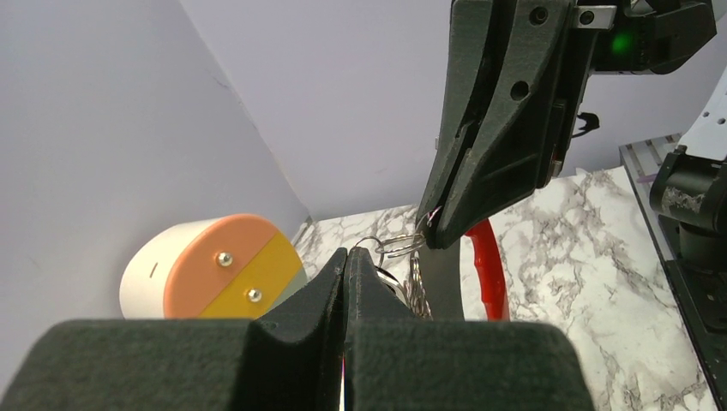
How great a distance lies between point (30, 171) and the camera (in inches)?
20.18

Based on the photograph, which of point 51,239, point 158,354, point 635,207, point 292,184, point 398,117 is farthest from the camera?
point 292,184

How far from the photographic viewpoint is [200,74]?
31.30 inches

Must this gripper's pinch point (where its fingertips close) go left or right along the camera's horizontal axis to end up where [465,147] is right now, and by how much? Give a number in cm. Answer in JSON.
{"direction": "right", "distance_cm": 5.6}

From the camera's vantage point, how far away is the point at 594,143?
2.286ft

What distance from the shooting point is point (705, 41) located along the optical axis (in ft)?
0.825

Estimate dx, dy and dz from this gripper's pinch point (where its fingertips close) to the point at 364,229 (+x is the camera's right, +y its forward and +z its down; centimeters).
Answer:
(0.3, 70.2, 2.6)

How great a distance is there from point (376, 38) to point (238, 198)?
0.453 metres

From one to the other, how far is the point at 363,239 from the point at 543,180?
24.44 inches

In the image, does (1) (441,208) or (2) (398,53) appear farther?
(2) (398,53)

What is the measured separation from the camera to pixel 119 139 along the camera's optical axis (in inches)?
24.59

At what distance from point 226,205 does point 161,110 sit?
22.5 centimetres

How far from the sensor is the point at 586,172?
2.385 feet

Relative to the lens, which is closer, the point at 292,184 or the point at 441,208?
the point at 441,208

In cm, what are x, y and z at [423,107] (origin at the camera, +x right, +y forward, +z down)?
(11.7, 76.1, -21.1)

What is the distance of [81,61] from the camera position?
0.588 meters

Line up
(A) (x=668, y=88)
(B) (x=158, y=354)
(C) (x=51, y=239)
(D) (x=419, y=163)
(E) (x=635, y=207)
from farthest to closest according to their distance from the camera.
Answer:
(D) (x=419, y=163) > (A) (x=668, y=88) > (E) (x=635, y=207) > (C) (x=51, y=239) > (B) (x=158, y=354)

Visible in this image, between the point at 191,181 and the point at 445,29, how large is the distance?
1.849 feet

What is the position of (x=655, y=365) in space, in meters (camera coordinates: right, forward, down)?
(0.297, 0.377, 0.159)

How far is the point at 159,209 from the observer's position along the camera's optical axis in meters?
0.670

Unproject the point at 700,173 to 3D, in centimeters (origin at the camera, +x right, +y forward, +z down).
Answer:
(33.0, 36.3, -3.7)

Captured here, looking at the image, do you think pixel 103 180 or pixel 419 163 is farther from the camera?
pixel 419 163

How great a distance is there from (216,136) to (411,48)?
452 mm

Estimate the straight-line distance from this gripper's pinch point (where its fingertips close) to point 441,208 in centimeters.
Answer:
5.6

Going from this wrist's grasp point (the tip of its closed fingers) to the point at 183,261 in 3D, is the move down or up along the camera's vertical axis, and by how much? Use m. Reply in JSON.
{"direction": "down", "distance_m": 0.049}

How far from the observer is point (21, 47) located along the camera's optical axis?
52.3cm

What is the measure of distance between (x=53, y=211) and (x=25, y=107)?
15.1 cm
